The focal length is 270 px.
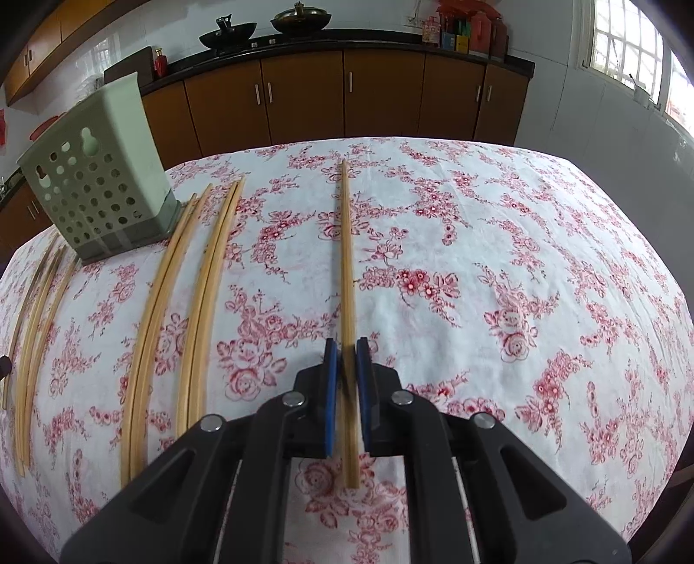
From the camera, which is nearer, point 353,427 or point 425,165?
point 353,427

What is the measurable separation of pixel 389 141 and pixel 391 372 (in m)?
0.295

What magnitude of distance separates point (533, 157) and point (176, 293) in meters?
0.498

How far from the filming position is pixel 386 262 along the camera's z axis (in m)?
0.168

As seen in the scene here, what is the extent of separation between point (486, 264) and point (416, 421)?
13.5 cm

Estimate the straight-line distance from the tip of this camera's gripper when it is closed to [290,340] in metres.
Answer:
0.030

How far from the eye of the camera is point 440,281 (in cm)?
15.7

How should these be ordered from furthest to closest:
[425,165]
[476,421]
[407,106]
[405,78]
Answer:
1. [407,106]
2. [405,78]
3. [425,165]
4. [476,421]

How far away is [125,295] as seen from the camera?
14.9 centimetres

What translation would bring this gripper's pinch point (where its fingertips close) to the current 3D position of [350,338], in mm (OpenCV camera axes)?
(1, -9, 1)

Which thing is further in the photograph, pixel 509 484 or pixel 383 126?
pixel 383 126

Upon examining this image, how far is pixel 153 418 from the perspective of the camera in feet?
0.328

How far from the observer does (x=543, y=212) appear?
215mm

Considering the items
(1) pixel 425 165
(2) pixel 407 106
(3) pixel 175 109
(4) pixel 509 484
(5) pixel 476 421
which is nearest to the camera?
(4) pixel 509 484

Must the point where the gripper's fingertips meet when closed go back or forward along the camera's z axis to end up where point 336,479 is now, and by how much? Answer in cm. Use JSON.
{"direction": "back", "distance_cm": 3.9}

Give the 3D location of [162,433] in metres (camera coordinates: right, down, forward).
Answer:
(-0.094, 0.077, 0.096)

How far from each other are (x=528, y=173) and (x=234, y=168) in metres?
0.366

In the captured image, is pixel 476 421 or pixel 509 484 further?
pixel 476 421

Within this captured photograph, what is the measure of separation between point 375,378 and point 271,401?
0.038 m

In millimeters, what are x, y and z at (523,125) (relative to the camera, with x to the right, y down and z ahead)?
(1137, -1010, 1196)

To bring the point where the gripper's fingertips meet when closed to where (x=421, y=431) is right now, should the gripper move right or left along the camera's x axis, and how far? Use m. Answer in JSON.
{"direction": "right", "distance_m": 0.020}

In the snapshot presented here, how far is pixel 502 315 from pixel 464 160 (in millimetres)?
221

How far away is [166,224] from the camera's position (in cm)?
18.8

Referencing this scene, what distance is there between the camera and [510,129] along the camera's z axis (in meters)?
1.261

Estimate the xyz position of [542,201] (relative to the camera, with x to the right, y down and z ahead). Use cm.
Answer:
(22.2, -9.2, 23.0)

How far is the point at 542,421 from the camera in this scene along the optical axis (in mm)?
97

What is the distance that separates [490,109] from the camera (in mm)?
1152
